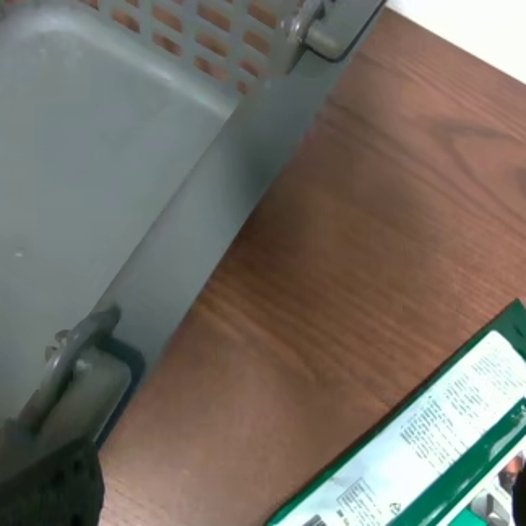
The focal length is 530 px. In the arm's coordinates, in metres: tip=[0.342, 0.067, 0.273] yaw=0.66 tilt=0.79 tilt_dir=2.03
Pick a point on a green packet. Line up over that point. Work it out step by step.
Green packet: pixel (400, 520)
Spot straight below the gripper: (216, 467)
Error right in the picture ≈ 0.124 m
Error up in the picture ≈ -0.033 m
Picture right, in the arm's axes = (cos(yaw), sin(yaw)) = (cos(0.66), sin(0.66)) = (0.790, 0.613)
Picture up, in the arm's axes = (-sin(yaw), cos(yaw)) = (-0.613, 0.790)
Move = error right * picture right + error up * picture up = 0.124 * (0.790, 0.613) + (-0.033) * (-0.613, 0.790) = (0.118, 0.050) m
Target = tip + move = (0.342, 0.067) + (0.118, 0.050) = (0.460, 0.117) m
Length of the move = sqrt(0.118^2 + 0.050^2) = 0.128 m
Lined up to begin with (within 0.02 m)? 0.128 >= 0.02, so no
